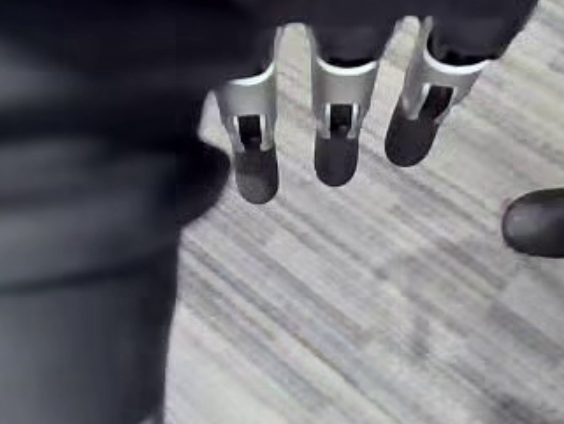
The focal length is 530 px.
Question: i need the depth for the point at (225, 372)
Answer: Approx. 76.9 cm

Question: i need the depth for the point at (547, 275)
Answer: Approx. 61.8 cm

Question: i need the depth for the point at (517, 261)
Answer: Approx. 63.3 cm

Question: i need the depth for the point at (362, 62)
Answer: Approx. 13.9 cm

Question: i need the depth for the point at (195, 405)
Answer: Approx. 78.4 cm

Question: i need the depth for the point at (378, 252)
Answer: Approx. 69.8 cm

